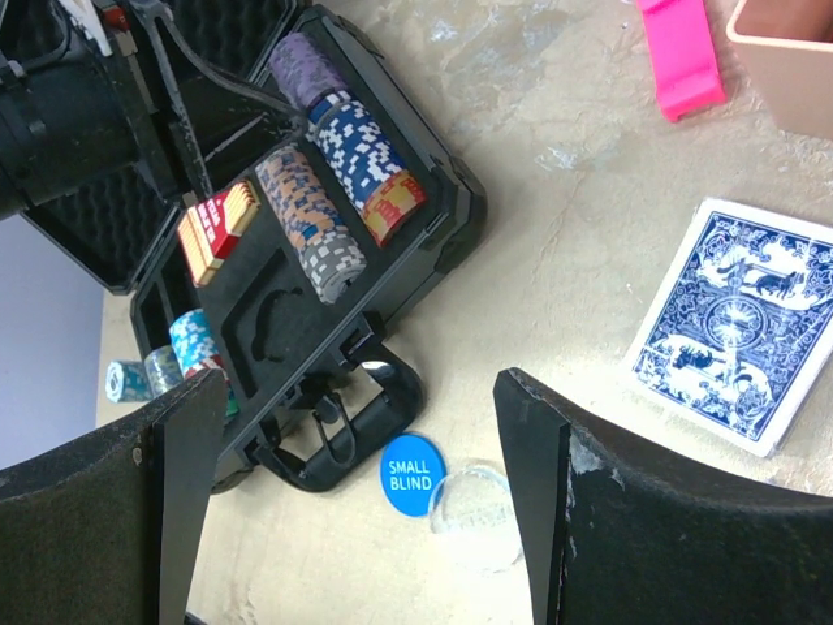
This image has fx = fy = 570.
[request] The case at (300, 328) right of the gripper?
[reply] Nope.
[request] How far ahead, along the approach direction, is the case at (300, 328) from the gripper fingers? In cm, please.
[reply] Approx. 16.1 cm.
